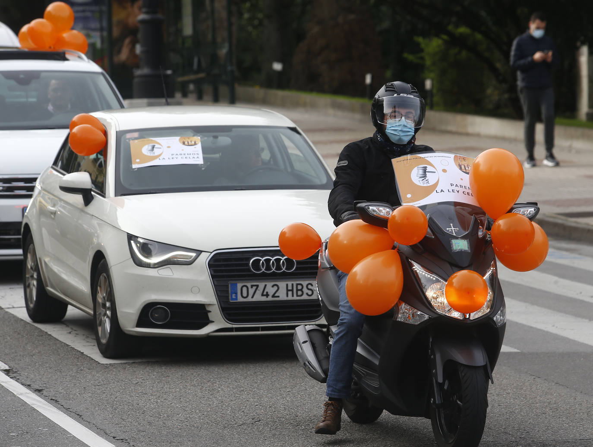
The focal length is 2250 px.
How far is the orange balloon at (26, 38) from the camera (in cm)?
2751.6
